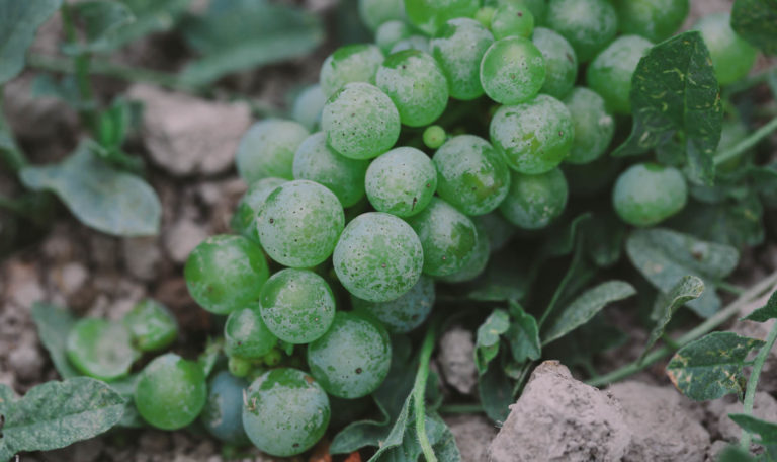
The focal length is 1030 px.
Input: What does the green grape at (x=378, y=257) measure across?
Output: 0.6 inches.
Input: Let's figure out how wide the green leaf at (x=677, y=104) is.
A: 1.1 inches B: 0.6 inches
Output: B
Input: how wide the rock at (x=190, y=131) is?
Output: 0.7 inches.
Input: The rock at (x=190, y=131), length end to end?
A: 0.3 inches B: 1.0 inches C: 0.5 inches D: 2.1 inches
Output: B
